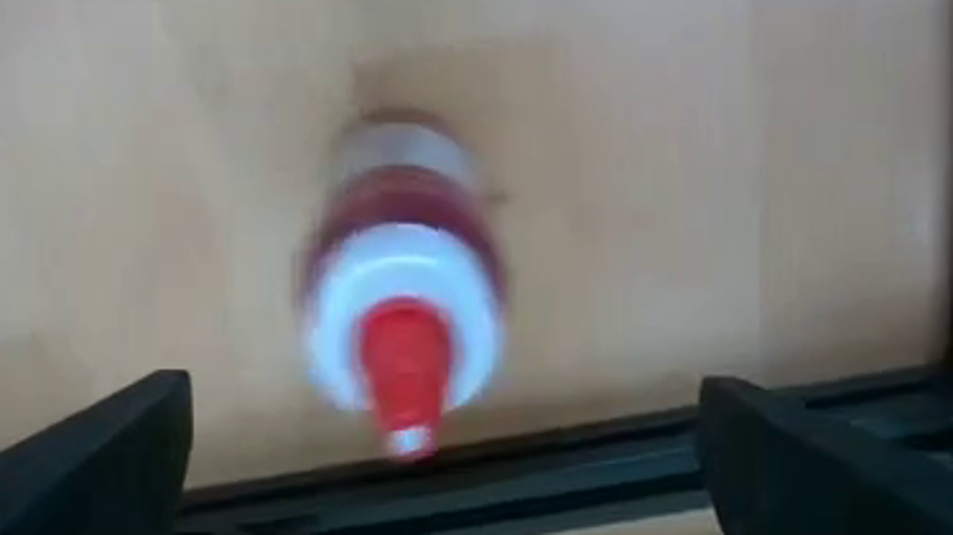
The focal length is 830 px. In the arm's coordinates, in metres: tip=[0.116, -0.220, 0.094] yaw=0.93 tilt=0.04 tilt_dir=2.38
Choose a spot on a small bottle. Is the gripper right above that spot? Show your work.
Small bottle: pixel (403, 268)
Spot straight below the gripper: (440, 409)
Offset right in the picture ≈ -0.004 m
Offset up in the picture ≈ 0.016 m
Picture right, in the arm's axes = (cos(yaw), sin(yaw)) = (cos(0.93), sin(0.93)) = (0.598, 0.802)
Picture up, in the arm's axes = (-sin(yaw), cos(yaw)) = (-0.802, 0.598)
Move = offset right · picture right + offset up · picture up = -0.004 · (0.598, 0.802) + 0.016 · (-0.802, 0.598) = (-0.015, 0.006) m
Target = tip + move = (0.116, -0.220) + (-0.015, 0.006) = (0.101, -0.214) m
Length of the move = √((-0.015)² + 0.006²) = 0.016 m
Lined up (within 0.02 m)? 0.016 < 0.02, so yes
